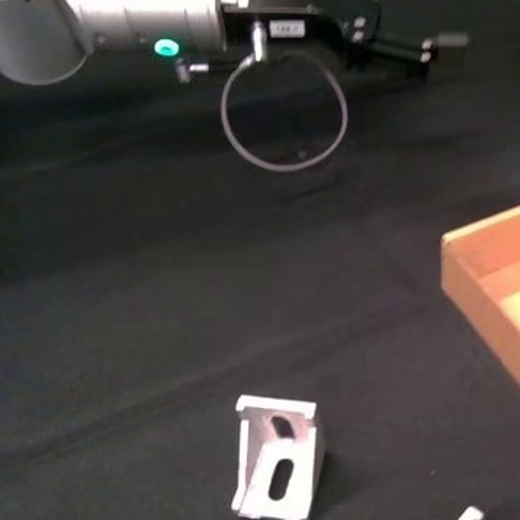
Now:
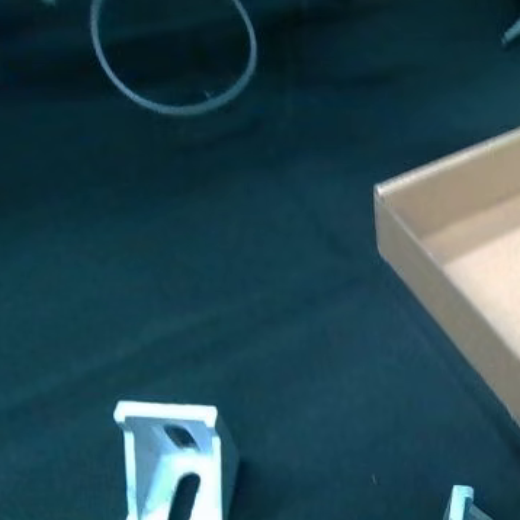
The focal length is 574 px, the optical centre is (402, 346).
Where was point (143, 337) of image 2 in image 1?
[247, 350]
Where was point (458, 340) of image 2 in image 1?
[507, 363]
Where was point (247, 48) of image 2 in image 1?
[340, 118]
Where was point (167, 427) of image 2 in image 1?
[274, 418]
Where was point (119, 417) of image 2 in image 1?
[240, 407]
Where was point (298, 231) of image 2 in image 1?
[374, 269]
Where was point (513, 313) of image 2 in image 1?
out of view
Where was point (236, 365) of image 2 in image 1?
[322, 376]
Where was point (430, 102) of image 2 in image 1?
[489, 162]
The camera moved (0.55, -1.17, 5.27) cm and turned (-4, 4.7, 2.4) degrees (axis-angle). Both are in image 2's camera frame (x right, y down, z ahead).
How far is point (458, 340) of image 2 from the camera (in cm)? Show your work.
Match in image 1: (507, 363)
Lens distortion: small
With the camera's turn undone = (507, 363) rotated by (4, -4.7, -2.4) degrees = (459, 320)
Parallax in y = 320 - 340 = -20 px
Pixels from centre = 320 - 346 = -26 px
Depth = (focal length * move down - pixels from centre * move ahead) / parallax = (574 * (-1.17) - (-26) * 5.27) / (-20) = (-671.58 - (-137.02)) / (-20) = -534.56 / (-20) = 26.7 cm
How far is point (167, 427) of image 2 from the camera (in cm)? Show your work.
Match in image 1: (274, 418)
Lens distortion: small
With the camera's turn undone = (274, 418) rotated by (4, -4.7, -2.4) degrees = (227, 385)
Parallax in x = 227 - 167 = 60 px
Pixels from centre = 227 - 402 = -175 px
Depth = (focal length * move right - pixels from centre * move ahead) / parallax = (574 * 0.55 - (-175) * 5.27) / 60 = (315.7 - (-922.25)) / 60 = 1237.95 / 60 = 20.6 cm
